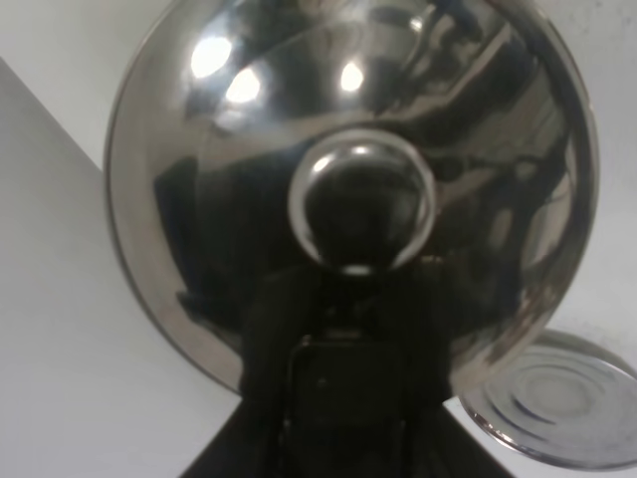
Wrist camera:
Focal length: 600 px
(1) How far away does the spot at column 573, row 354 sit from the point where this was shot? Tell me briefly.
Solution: 0.295 m or so.
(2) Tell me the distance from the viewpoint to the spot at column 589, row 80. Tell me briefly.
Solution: About 0.201 m from the camera.
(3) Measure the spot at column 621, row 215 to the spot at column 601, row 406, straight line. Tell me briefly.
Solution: Roughly 0.126 m in a straight line.
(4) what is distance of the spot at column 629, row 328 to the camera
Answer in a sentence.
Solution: That's 0.265 m.
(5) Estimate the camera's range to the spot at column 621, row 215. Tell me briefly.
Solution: Roughly 0.228 m.
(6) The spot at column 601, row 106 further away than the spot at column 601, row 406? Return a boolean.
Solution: False
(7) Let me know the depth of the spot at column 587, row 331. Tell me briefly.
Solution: Looks like 0.279 m.
